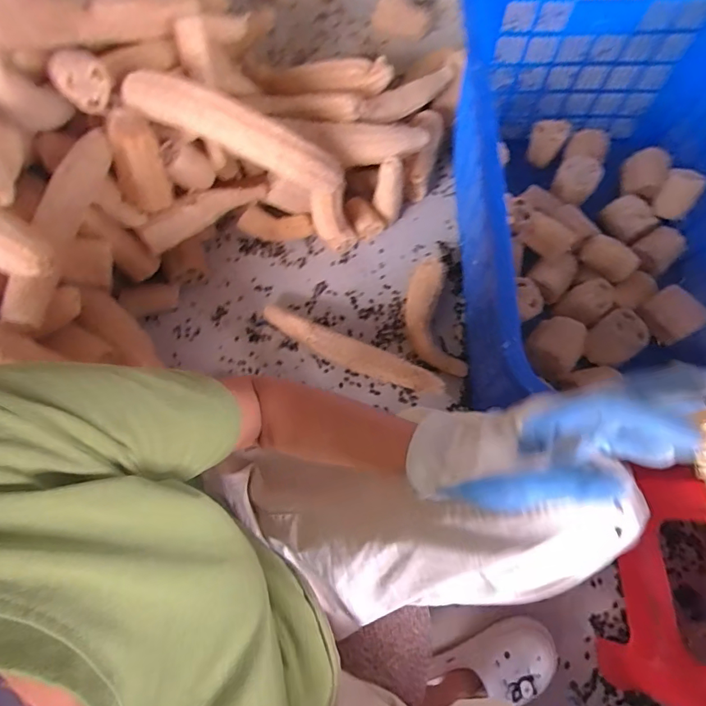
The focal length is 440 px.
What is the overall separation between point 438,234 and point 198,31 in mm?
623

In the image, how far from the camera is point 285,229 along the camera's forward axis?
1015 millimetres

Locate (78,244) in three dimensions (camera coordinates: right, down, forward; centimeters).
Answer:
(-47.4, -18.7, 76.5)

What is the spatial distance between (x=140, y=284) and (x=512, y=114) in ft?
3.117

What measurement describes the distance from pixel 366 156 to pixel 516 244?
0.352m

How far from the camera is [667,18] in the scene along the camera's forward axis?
2.781ft

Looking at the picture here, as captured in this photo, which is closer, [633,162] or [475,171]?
[475,171]

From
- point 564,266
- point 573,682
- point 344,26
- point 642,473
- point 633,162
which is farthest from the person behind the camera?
point 344,26

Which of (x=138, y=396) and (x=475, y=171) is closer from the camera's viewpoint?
(x=138, y=396)

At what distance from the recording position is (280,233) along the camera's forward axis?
101.8cm

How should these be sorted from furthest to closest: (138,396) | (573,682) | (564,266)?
(564,266)
(573,682)
(138,396)

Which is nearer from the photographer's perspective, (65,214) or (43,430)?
(43,430)

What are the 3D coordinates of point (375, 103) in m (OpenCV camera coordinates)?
(0.047, -0.529, 0.938)

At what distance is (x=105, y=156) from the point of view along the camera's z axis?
0.813 metres

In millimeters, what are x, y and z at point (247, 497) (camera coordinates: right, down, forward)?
(-106, 145, 445)

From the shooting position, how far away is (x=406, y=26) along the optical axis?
1.276 m

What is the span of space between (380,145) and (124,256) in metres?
0.549

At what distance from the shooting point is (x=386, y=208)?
3.315ft

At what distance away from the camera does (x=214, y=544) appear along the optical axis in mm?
288

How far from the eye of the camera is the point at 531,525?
356 mm

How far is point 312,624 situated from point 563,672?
1.994ft

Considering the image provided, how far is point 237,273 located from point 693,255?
1.012m

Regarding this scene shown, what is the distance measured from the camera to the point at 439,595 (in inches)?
17.89
